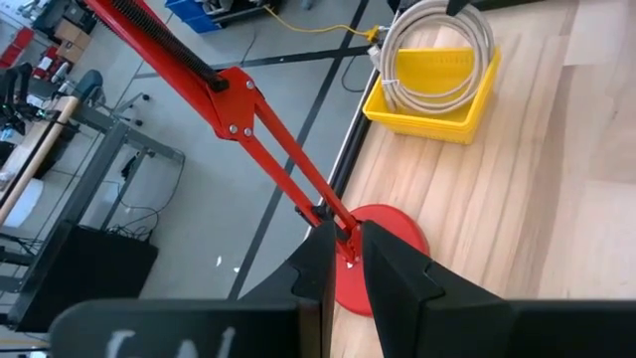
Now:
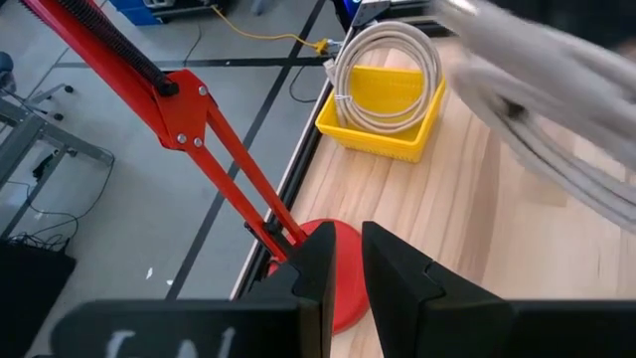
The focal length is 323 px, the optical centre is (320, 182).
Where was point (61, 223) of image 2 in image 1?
[145, 216]
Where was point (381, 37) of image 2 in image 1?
[427, 14]
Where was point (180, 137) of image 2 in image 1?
[231, 128]
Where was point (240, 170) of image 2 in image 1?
[297, 163]
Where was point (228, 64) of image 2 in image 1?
[282, 60]
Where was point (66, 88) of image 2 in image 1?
[143, 96]
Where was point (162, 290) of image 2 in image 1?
[230, 277]
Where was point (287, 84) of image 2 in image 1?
[339, 75]
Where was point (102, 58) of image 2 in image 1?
[164, 62]
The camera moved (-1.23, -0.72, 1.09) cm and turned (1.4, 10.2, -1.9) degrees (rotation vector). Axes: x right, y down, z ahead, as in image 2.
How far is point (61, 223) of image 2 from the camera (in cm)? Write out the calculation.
Match in image 1: (145, 216)
Lens distortion: small
With the camera's turn undone = (145, 216) rotated by (-1.4, -10.2, 1.9) degrees = (60, 221)
Disparity in y = 221 - 223 = -2 px, too small to triangulate
Estimated depth: about 224.4 cm
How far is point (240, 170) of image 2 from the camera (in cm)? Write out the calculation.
Match in image 1: (297, 163)
Lens distortion: small
With the camera's turn undone = (297, 163) rotated by (-1.4, -10.2, 1.9) degrees = (238, 169)
Disparity in x = 238 - 240 = -2 px, too small to triangulate
Estimated depth: about 180.5 cm
